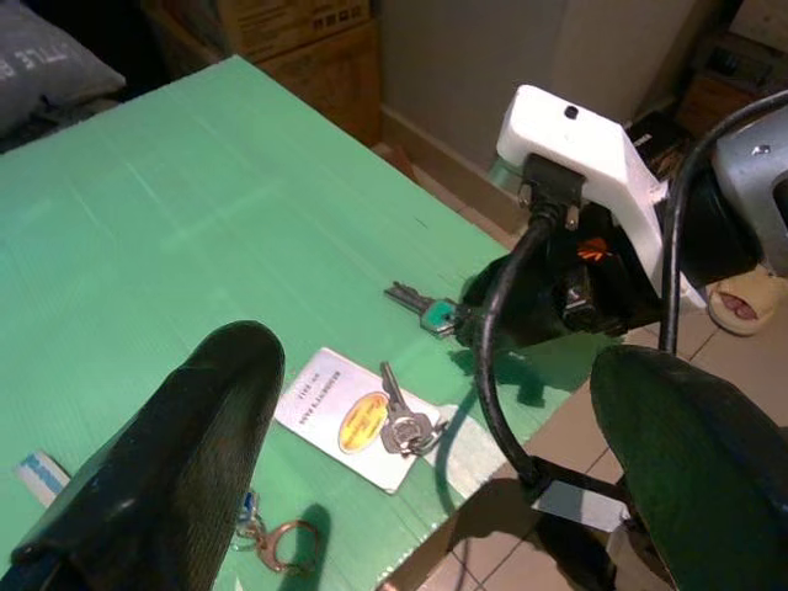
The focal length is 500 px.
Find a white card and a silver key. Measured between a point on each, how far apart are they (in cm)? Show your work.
White card: pixel (335, 403), depth ≈ 27.3 cm
Silver key: pixel (406, 427), depth ≈ 26.1 cm
Gap in the image plane ≈ 4.0 cm
Depth gap = 27.3 - 26.1 = 1.2 cm
Distance = √(gap in the image plane² + depth gap²) = √(4.0² + 1.2²) = 4.2 cm
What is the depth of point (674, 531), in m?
0.075
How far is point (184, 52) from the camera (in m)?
0.981
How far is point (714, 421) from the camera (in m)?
0.069
